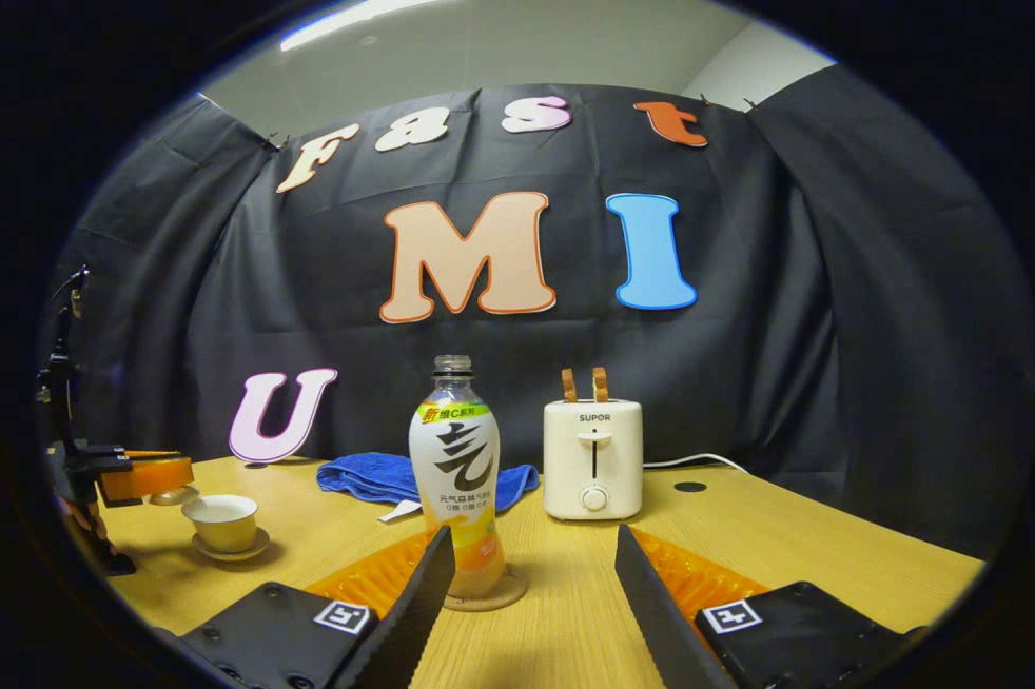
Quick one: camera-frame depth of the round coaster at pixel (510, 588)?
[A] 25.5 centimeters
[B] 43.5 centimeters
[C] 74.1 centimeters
[A] 25.5 centimeters
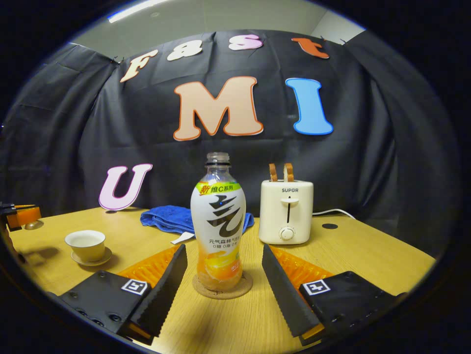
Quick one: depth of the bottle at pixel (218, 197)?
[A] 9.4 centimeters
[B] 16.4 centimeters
[B] 16.4 centimeters
